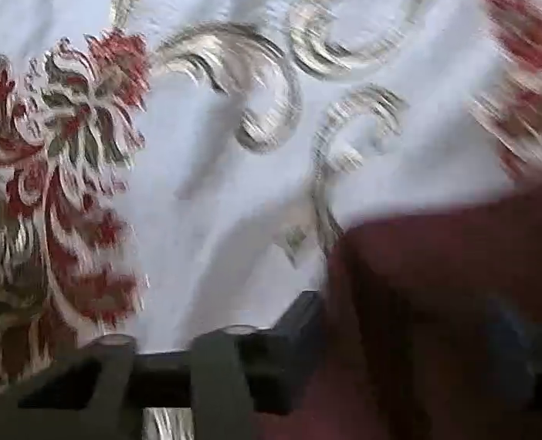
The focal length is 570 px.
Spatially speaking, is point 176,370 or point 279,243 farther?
point 279,243

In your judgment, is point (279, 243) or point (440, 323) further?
point (279, 243)

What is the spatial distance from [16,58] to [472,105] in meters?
0.210

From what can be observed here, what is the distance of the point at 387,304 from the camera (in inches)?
6.39

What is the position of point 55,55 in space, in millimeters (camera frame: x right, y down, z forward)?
(-104, -72, 248)

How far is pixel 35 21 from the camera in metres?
0.249

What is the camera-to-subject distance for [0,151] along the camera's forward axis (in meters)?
0.248

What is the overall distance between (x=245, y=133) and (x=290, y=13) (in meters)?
0.054

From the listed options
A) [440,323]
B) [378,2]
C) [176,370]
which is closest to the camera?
[176,370]

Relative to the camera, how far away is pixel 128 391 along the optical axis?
8.4cm

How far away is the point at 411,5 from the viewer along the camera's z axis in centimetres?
21.6

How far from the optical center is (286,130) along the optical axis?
0.236 m

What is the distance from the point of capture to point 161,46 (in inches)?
9.45

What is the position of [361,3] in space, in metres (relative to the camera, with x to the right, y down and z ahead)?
(0.035, -0.089, 0.223)

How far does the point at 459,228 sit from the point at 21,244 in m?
0.192

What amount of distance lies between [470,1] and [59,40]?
0.186m

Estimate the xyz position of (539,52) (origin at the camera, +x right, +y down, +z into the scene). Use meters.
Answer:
(0.104, -0.066, 0.201)

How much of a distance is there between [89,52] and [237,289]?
12.5 cm

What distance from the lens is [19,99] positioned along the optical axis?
249 millimetres

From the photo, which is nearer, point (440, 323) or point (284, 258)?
point (440, 323)

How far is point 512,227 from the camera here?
17.2 cm

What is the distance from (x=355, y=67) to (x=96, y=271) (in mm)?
142

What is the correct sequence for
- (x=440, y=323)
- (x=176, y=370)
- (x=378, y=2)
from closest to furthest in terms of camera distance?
(x=176, y=370) → (x=440, y=323) → (x=378, y=2)
